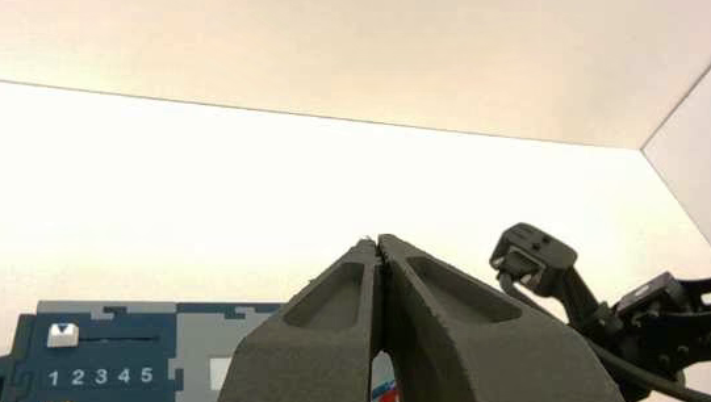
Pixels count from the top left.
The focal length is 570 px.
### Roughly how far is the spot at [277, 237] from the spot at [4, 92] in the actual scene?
~370 mm

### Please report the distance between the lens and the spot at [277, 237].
~640 mm

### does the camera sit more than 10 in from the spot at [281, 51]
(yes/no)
Yes

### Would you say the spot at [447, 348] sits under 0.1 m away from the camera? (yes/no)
Yes

